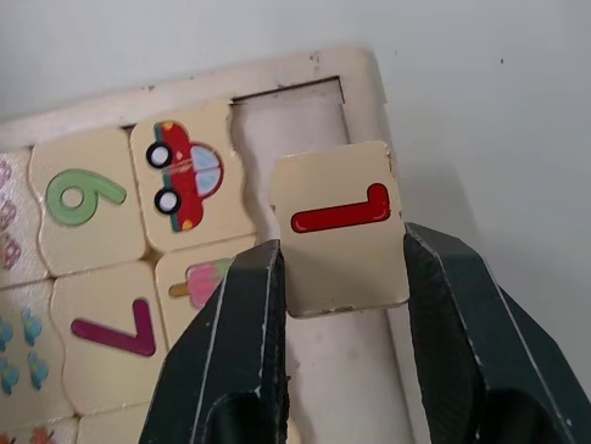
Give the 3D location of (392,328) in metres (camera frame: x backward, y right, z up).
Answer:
(-0.123, 0.025, -0.027)

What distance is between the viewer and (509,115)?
4.98 inches

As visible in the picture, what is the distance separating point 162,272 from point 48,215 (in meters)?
0.035

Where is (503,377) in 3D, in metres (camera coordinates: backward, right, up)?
(-0.061, 0.026, -0.020)

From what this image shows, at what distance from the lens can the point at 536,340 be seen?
0.215 feet

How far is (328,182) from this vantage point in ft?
0.328

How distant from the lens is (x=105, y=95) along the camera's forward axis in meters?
0.130

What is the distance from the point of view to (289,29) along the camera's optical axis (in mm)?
130

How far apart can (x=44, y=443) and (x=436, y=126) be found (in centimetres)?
13.1

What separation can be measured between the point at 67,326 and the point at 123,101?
0.061 metres

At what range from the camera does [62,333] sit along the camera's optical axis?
0.405ft

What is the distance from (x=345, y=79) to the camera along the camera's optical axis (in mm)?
128

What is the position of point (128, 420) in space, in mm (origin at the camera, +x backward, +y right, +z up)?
(-121, -42, -50)

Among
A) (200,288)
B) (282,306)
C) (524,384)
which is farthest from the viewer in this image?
(200,288)

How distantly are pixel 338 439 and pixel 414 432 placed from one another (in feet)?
0.065

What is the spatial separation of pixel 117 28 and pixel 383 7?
0.241 ft

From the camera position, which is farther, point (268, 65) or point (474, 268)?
point (268, 65)

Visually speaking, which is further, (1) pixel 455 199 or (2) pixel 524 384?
(1) pixel 455 199

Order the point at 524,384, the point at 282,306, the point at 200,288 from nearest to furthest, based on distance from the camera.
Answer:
the point at 524,384, the point at 282,306, the point at 200,288

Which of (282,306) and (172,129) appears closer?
(282,306)

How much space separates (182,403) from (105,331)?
7.1cm

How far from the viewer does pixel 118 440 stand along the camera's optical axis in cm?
12.1

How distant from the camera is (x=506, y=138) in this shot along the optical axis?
12.6 cm
